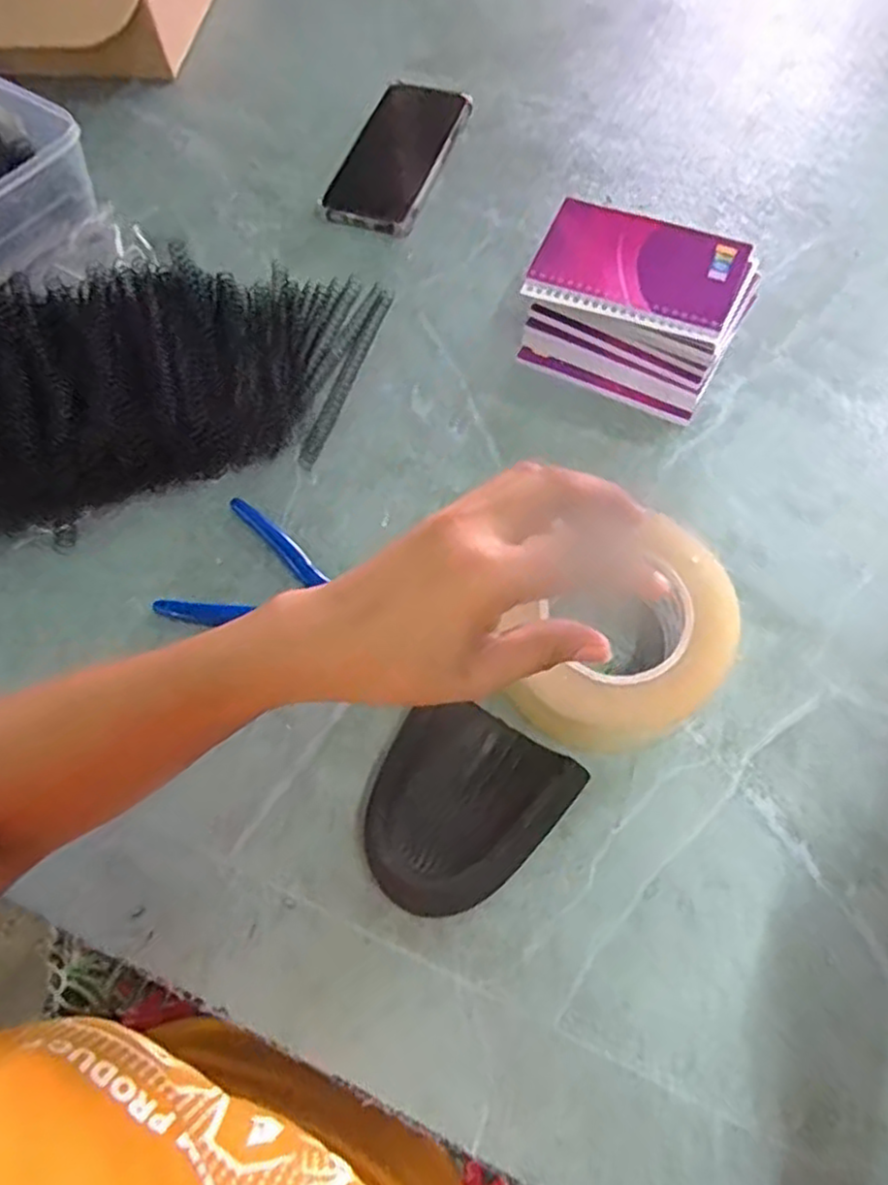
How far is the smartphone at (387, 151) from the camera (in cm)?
61.6
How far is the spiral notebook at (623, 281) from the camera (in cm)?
48.6
